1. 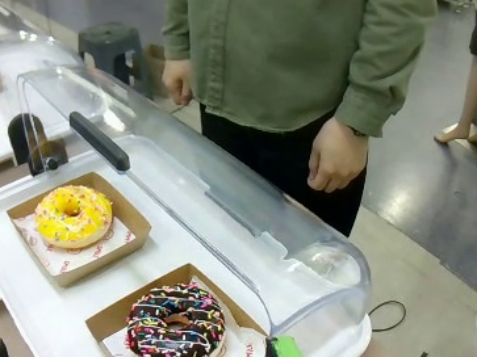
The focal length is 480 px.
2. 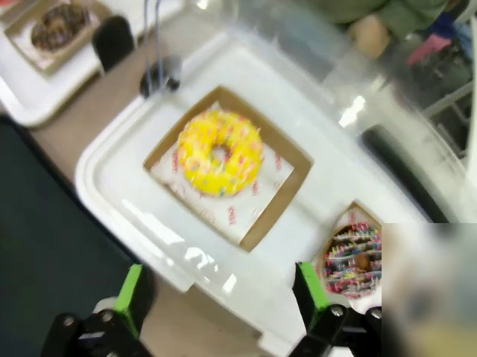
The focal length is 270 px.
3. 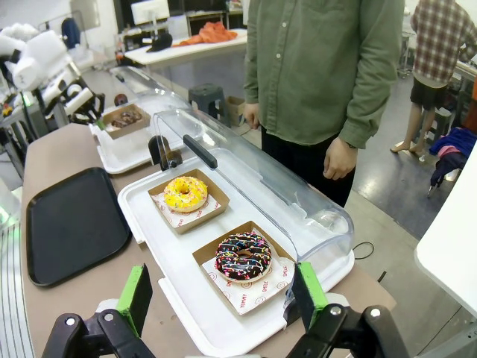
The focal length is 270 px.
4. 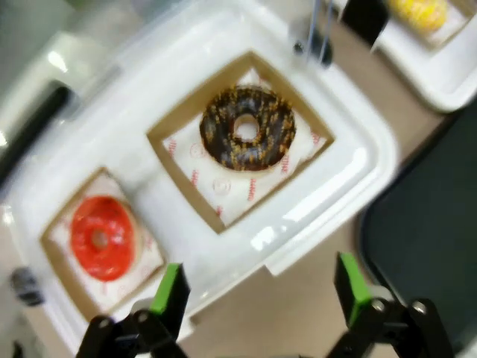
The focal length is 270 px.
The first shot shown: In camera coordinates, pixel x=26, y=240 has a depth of 0.54 metres.
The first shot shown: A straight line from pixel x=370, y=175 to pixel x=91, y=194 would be 1.59 metres long.
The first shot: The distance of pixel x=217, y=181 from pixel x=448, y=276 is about 1.37 metres.
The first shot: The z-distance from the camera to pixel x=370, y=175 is 1.97 metres.
